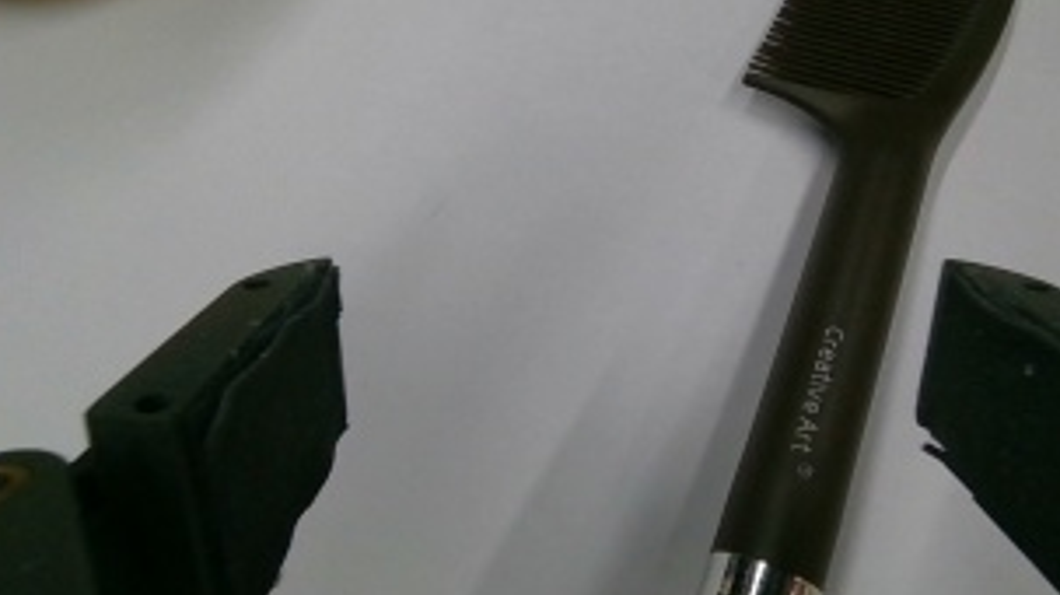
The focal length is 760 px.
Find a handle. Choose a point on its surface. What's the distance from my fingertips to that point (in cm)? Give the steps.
Where the fingertips would meet: at (648, 314), depth ≈ 11.2 cm
Handle: at (788, 491), depth ≈ 12.7 cm
Forward = object depth − fingertip depth = 12.7 − 11.2 = 1.5 cm
Right of the fingertips ≈ 2.5 cm
Down from the fingertips ≈ 3.0 cm
Total distance = √(forward² + right² + down²) = √(1.5² + 2.5² + 3.0²) = 4.2 cm
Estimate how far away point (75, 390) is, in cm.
15.2
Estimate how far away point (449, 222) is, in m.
0.168
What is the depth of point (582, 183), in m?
0.172
